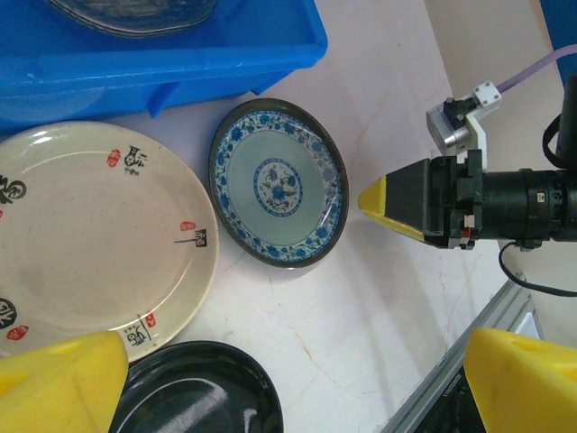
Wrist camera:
(1) If the beige plate at 109,234 must end up exactly halfway across the photo, which way does it travel, left or right? Answer in JSON.
Solution: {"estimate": "right"}
(2) If the hand sits mid-frame, which side of it, right or left, has less room to spare because of the beige plate at 109,234? Answer in JSON.
Solution: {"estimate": "left"}
(3) Would cropping away the right half of this picture keep the part of the black plate at 196,387 in view? Answer in JSON.
Solution: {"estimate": "yes"}
